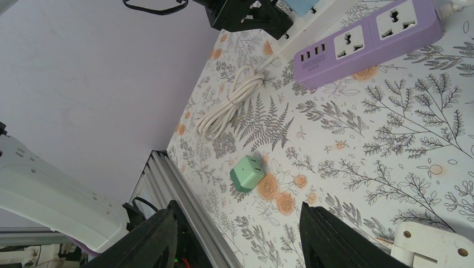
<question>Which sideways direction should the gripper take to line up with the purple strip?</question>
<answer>right</answer>
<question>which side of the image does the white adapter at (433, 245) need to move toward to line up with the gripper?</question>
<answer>left</answer>
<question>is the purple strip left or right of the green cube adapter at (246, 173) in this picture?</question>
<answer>right</answer>
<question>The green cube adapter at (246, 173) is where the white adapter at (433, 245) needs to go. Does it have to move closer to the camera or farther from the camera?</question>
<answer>farther</answer>
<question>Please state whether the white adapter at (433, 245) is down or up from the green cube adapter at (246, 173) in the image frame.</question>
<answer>down</answer>
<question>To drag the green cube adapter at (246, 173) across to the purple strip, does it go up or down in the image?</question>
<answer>up</answer>
